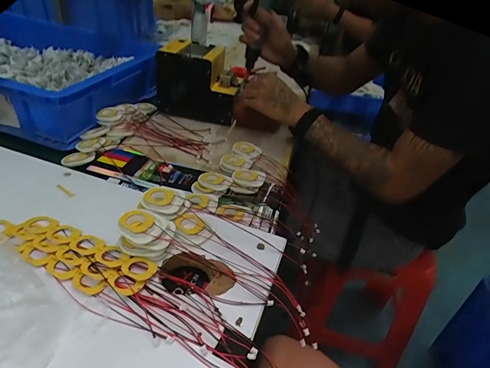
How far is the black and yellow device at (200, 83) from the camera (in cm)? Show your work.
Opposite edges: (188, 39), (188, 118)
Real size: about 19.2 cm
Size in pixels = 118 - 39 = 79 px
Focal length: about 320 px
Depth = focal length * real size / size in pixels = 320 * 19.2 / 79 = 77.8 cm
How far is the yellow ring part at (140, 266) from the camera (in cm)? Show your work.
Opposite edges: (121, 269), (157, 269)
Real size: about 4.3 cm
Size in pixels = 157 - 121 = 36 px
Depth = focal length * real size / size in pixels = 320 * 4.3 / 36 = 38.2 cm
